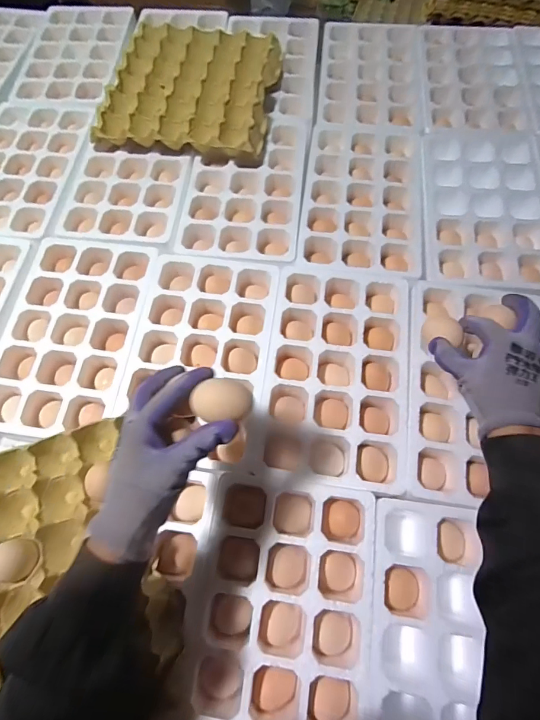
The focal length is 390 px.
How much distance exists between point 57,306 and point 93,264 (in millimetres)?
94

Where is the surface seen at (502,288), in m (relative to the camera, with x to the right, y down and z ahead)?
(0.330, -0.101, 0.556)

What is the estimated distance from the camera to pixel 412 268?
58.8cm

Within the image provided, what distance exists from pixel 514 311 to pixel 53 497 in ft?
1.797

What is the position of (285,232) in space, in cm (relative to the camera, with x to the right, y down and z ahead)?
(2.4, -19.5, 60.1)

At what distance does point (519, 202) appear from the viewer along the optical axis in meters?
0.634

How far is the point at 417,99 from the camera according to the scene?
0.732 meters

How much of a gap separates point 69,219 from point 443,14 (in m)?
1.068

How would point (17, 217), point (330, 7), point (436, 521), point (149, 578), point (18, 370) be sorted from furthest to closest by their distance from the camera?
point (330, 7)
point (17, 217)
point (18, 370)
point (436, 521)
point (149, 578)

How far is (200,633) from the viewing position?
1.343 feet

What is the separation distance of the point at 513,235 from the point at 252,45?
579 millimetres

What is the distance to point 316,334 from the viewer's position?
0.533 metres

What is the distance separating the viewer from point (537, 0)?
0.935 m

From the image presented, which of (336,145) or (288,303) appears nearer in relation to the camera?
(288,303)

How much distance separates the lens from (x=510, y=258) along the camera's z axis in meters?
0.589

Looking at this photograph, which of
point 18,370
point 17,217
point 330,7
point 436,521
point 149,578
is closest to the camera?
point 149,578

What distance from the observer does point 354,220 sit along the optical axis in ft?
2.107

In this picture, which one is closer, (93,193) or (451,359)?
(451,359)

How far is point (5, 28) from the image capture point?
835 millimetres

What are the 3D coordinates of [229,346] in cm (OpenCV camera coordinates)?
(-5.6, -1.8, 54.2)

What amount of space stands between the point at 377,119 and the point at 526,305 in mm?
492

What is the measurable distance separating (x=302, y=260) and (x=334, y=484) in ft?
1.041

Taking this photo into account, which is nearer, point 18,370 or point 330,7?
point 18,370
